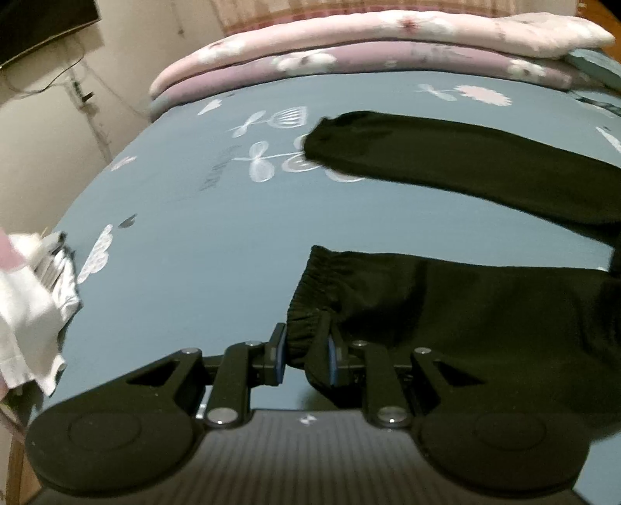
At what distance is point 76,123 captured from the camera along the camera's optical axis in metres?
0.965

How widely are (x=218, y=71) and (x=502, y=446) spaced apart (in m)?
1.146

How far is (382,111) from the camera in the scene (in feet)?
1.690

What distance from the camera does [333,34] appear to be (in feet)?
2.356

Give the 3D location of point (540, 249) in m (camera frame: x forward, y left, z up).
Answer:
(0.251, -0.262, 0.014)

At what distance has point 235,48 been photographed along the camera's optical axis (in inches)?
31.52

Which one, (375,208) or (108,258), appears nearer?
(375,208)

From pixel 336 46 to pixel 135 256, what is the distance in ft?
2.807

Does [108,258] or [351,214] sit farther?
[108,258]

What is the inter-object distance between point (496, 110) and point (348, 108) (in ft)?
1.101

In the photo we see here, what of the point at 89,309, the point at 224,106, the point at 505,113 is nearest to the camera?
the point at 89,309

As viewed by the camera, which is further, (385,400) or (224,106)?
(224,106)

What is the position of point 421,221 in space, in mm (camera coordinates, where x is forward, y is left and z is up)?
(310, -128, 47)

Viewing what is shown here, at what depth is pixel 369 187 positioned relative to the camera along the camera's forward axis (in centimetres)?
36.3

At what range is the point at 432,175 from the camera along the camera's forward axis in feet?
1.157

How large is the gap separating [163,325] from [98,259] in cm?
23.5

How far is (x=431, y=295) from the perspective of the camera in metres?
0.196

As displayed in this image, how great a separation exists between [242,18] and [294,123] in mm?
2127

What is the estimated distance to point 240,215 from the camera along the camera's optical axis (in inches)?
14.89

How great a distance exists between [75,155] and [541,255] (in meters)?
1.646

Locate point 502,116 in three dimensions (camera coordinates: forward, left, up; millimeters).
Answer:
(454, -409, 307)

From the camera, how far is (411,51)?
2.231ft

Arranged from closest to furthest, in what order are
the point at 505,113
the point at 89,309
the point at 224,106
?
1. the point at 89,309
2. the point at 505,113
3. the point at 224,106
